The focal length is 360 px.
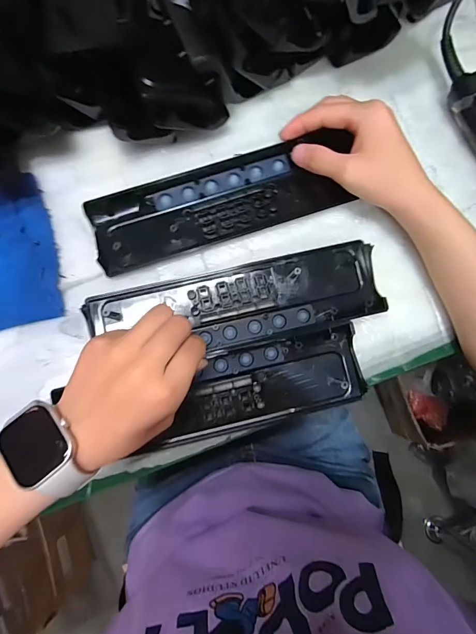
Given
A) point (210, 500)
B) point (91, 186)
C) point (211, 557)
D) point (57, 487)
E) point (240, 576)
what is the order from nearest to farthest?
point (57, 487)
point (240, 576)
point (211, 557)
point (91, 186)
point (210, 500)

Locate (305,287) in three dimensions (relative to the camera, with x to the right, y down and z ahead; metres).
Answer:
(0.060, -0.026, 0.322)

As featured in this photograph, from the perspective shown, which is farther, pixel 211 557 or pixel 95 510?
pixel 95 510

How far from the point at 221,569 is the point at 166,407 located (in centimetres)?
15.3

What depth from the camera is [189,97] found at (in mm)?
302

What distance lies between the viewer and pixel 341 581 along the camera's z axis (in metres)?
0.23

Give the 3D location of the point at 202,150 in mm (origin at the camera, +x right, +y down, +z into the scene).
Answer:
(-34, -159, 347)

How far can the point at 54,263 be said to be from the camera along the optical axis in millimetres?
324

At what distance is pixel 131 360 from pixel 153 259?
4.75 inches

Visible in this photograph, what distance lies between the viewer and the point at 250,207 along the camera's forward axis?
0.33m

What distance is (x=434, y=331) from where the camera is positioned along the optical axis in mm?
330

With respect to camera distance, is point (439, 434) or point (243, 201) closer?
point (243, 201)

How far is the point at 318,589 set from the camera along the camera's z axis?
9.18 inches

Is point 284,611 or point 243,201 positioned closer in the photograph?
point 284,611

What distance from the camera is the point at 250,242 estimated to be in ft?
1.09

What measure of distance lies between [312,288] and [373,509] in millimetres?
272

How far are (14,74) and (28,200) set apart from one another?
9.7cm

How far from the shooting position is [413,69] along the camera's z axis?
357mm

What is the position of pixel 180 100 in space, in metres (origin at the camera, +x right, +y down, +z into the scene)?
(-0.047, -0.178, 0.299)

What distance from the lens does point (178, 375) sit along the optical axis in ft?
0.80

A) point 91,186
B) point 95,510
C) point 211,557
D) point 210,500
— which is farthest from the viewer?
point 95,510

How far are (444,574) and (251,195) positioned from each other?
3.802ft

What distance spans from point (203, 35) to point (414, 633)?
421 mm
